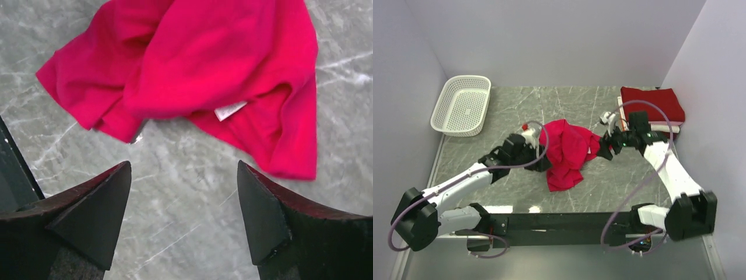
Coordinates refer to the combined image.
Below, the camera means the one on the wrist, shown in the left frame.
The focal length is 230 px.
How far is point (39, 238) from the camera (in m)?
0.062
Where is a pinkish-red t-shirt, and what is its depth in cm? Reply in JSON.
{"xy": [204, 58], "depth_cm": 23.6}
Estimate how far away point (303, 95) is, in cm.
25.8
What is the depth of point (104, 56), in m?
0.272
